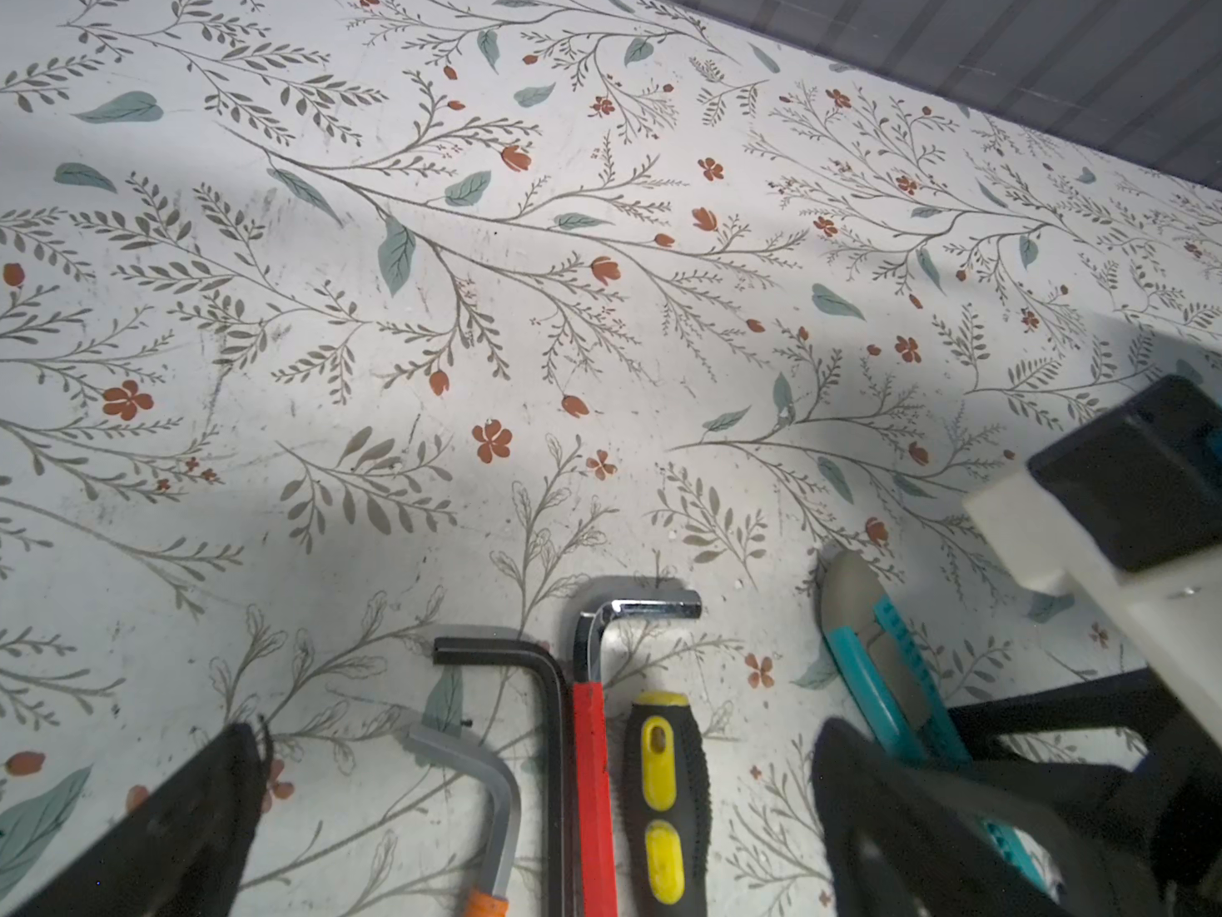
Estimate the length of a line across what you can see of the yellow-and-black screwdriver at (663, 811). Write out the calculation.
Real size ≈ 2.6 cm
Edges: (621, 813), (710, 810)
Size in pixels = sqrt((710 - 621)^2 + (813 - 810)^2) = 89 px
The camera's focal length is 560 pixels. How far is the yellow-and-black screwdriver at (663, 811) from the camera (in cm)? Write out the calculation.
Distance = focal length * real size / size in pixels = 560 * 2.6 / 89 = 16.4 cm
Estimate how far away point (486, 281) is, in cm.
25.4
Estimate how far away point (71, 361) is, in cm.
19.6
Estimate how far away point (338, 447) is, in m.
0.207
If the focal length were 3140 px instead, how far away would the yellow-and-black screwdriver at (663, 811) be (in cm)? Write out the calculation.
Distance = focal length * real size / size in pixels = 3140 * 2.6 / 89 = 91.7 cm
